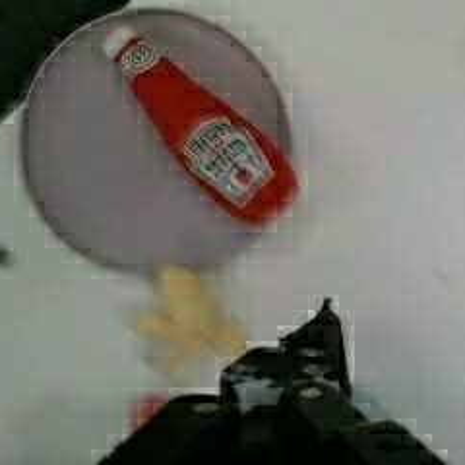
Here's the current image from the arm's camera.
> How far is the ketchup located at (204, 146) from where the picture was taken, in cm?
51.4 cm
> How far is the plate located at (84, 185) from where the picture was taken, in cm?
54.4 cm
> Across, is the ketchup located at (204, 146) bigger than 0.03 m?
Yes
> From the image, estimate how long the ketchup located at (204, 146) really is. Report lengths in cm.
22.4 cm
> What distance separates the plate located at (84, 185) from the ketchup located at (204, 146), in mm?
122 mm
